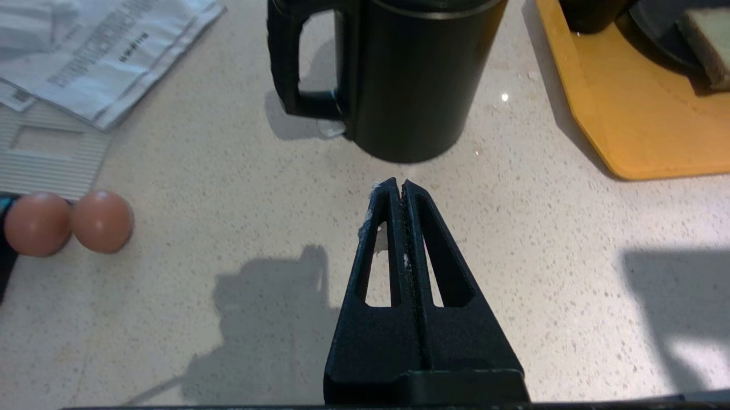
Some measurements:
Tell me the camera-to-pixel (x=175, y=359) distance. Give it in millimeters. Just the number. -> 315
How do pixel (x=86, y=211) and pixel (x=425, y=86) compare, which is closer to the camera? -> pixel (x=425, y=86)
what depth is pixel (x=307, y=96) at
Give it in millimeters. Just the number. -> 326
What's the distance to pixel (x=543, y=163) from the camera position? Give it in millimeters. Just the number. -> 378
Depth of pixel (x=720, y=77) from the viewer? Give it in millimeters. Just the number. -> 382
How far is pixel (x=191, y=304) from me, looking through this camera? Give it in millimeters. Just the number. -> 331
